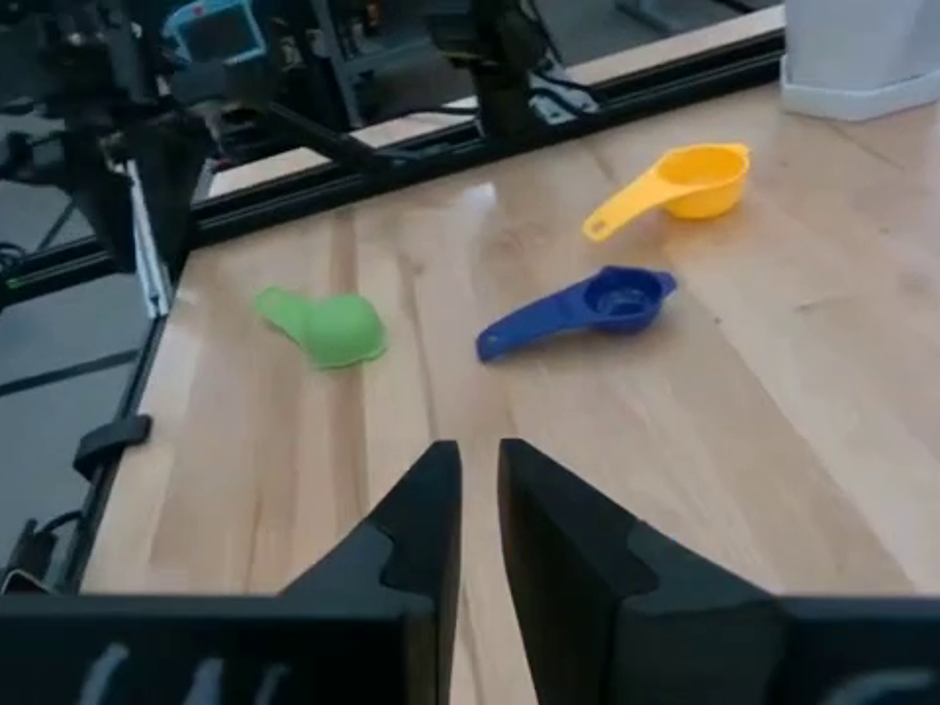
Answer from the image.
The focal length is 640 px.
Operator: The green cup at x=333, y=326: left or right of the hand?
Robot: left
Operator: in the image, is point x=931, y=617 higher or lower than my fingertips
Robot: lower
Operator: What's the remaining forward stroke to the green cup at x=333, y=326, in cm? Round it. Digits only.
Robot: 34
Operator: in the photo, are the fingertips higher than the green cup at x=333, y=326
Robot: no
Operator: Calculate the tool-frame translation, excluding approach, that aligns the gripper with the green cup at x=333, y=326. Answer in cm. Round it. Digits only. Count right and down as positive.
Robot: -7, 8
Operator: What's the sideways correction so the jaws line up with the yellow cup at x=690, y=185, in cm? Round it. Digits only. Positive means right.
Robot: 19
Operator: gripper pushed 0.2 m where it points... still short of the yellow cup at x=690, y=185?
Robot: yes
